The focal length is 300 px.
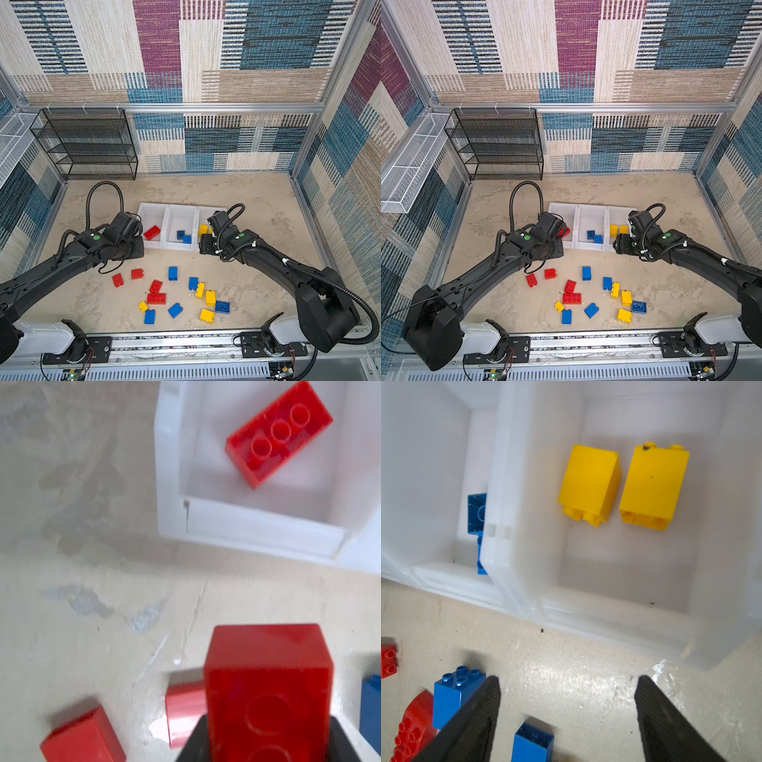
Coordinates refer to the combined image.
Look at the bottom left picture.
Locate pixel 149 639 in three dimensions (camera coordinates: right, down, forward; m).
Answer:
(-0.023, 0.042, 0.215)

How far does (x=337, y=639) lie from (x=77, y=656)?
174 mm

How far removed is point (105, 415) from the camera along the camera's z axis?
211 millimetres

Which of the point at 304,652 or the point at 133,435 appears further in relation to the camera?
the point at 133,435

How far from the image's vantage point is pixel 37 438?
214mm

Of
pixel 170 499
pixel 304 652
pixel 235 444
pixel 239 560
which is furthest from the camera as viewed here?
pixel 239 560

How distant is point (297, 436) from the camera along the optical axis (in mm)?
183

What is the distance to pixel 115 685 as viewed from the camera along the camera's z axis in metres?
0.217

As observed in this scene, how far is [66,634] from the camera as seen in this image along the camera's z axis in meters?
0.218

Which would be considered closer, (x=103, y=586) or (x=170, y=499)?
(x=170, y=499)

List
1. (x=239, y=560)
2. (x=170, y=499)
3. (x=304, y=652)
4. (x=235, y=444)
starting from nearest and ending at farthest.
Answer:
(x=304, y=652)
(x=170, y=499)
(x=235, y=444)
(x=239, y=560)

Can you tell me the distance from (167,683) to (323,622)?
114 mm

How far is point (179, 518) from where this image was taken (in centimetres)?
16.9

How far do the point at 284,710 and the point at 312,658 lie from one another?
0.044ft

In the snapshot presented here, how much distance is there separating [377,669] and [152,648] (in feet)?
0.536

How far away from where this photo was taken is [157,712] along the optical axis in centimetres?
21.6

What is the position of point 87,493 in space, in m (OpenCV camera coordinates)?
(-0.060, -0.046, 0.214)

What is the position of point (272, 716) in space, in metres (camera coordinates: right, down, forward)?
(0.020, 0.032, 0.071)

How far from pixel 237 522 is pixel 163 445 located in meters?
0.053

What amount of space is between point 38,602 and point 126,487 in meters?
0.084

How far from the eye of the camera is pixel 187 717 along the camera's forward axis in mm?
199

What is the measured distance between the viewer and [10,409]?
8.46 inches

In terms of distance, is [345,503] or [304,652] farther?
[345,503]
